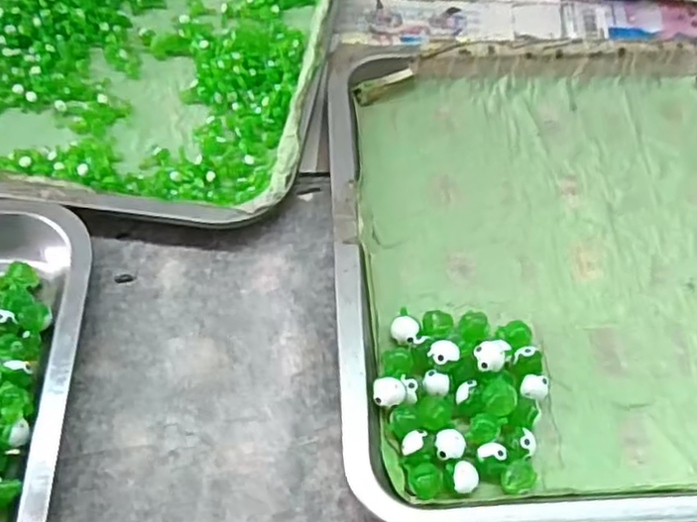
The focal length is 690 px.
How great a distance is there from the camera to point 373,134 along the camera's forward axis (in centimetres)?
44.0

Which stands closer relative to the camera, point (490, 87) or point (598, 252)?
point (598, 252)

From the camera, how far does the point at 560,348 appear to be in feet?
1.147

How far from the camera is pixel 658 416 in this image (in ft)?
1.069

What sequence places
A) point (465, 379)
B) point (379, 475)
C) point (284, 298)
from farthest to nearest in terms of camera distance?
point (284, 298) > point (465, 379) > point (379, 475)

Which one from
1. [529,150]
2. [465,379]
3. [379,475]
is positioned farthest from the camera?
[529,150]

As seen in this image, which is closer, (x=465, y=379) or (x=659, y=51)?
(x=465, y=379)

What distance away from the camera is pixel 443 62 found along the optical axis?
1.506 ft

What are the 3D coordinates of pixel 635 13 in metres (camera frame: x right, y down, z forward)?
(0.200, -0.168, 0.516)

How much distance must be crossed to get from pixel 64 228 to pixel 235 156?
10.8 cm

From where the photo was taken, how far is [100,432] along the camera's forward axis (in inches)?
12.66

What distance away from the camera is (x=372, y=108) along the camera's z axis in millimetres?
450

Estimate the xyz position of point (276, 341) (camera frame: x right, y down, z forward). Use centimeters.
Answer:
(-3.7, 4.3, 35.1)

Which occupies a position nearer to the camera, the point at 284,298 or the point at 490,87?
the point at 284,298

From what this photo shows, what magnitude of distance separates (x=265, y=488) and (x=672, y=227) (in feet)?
0.890

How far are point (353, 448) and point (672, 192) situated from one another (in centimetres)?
25.2

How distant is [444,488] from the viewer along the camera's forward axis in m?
0.293

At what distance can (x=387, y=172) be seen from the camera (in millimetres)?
421

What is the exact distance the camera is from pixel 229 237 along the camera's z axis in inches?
15.55

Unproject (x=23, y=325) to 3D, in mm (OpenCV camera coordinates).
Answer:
(-163, 34, 344)

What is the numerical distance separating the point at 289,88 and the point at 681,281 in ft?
0.842

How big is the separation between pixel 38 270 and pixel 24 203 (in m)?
0.038

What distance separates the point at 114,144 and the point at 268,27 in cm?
13.1
